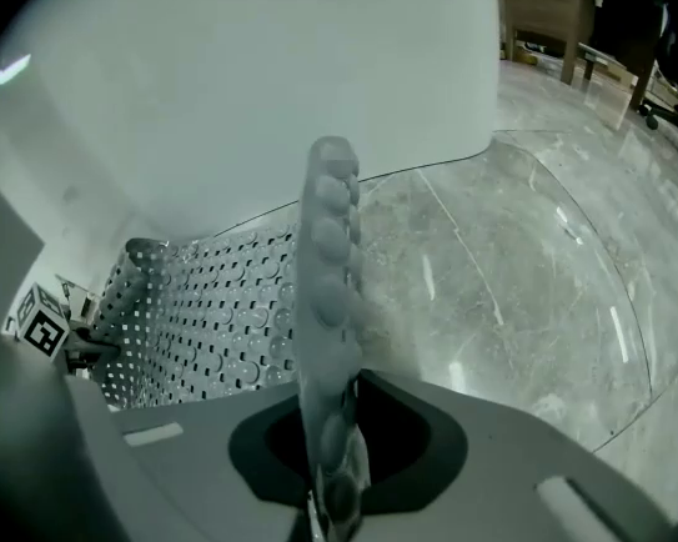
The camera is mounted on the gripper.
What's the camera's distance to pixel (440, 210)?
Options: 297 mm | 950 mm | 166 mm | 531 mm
166 mm
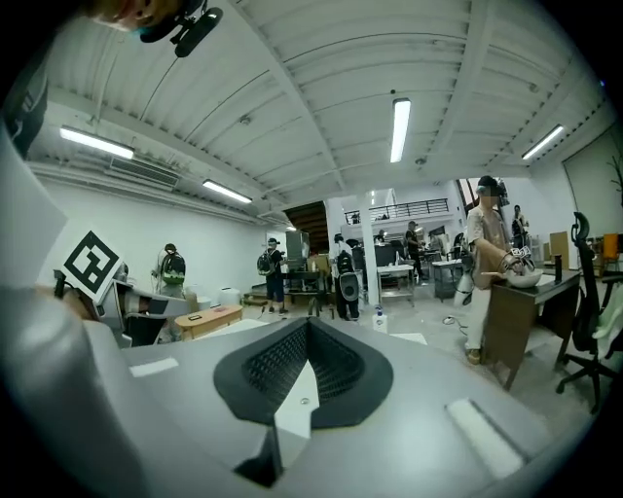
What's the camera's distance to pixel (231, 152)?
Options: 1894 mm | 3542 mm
1894 mm
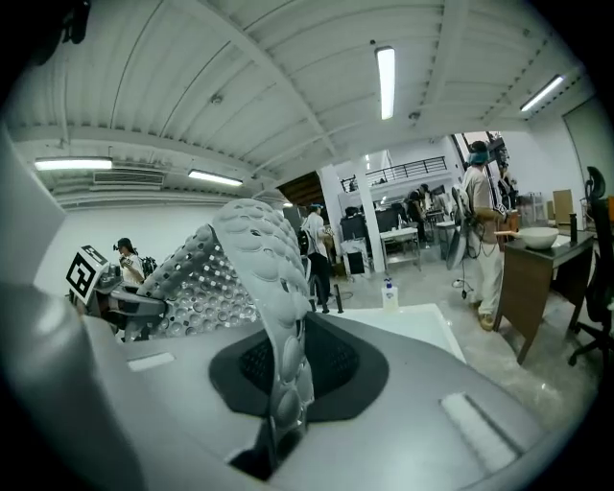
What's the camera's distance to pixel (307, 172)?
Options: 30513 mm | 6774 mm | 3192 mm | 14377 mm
3192 mm
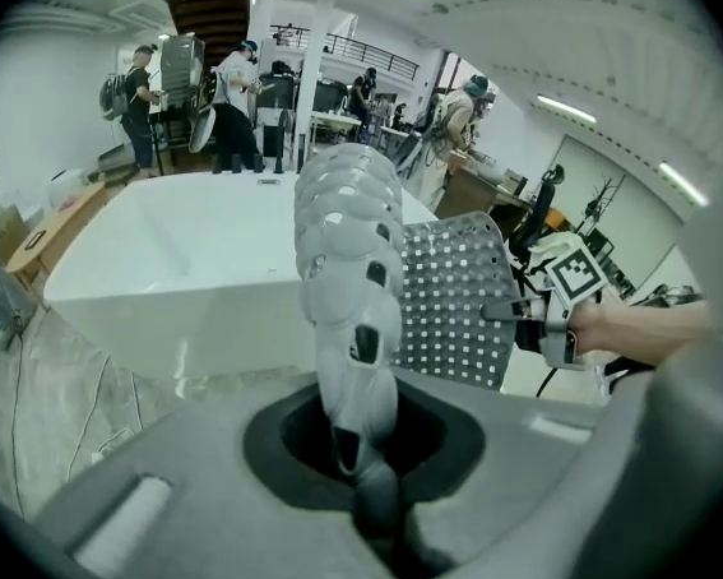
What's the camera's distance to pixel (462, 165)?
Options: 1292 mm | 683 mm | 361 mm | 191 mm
1292 mm
